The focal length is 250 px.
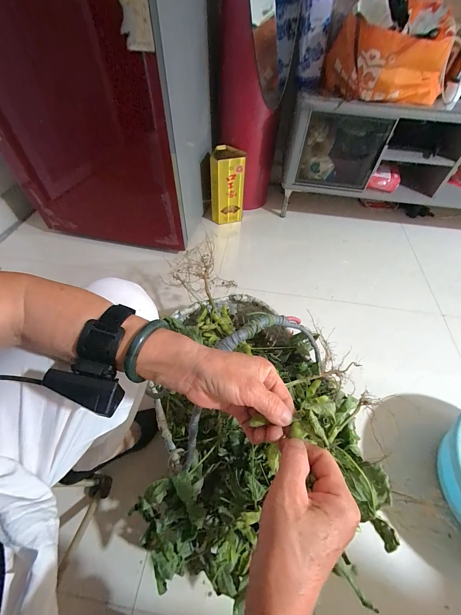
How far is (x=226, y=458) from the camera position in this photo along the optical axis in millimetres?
472

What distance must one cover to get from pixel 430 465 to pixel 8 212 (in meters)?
1.69

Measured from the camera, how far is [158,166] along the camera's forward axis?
0.94 meters

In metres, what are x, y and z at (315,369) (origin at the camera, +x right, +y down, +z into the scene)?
(0.166, 0.121, 0.492)

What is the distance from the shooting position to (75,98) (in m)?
0.74

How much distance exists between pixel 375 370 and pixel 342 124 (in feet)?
2.90

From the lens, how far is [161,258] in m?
1.01

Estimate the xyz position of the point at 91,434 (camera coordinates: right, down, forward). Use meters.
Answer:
(-0.189, 0.172, 0.344)

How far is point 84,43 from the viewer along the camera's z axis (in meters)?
0.56

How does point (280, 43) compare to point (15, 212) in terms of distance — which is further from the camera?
point (15, 212)

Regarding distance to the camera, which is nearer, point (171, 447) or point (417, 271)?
point (171, 447)

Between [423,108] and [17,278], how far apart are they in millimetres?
1246

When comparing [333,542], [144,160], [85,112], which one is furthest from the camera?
[144,160]

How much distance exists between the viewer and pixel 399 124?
2.974 ft

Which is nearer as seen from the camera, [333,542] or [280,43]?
[333,542]

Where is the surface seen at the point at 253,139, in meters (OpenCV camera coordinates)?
(0.095, -0.685, 1.036)

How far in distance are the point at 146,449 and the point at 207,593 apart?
0.29 meters

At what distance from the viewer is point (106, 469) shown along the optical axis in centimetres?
58.2

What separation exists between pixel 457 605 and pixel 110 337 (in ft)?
2.66

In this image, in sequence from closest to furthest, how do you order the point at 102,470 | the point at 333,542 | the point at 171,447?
the point at 333,542 < the point at 171,447 < the point at 102,470

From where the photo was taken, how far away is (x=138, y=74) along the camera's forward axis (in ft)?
1.90

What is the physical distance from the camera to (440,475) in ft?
1.86

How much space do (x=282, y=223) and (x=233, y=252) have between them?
27.8 centimetres
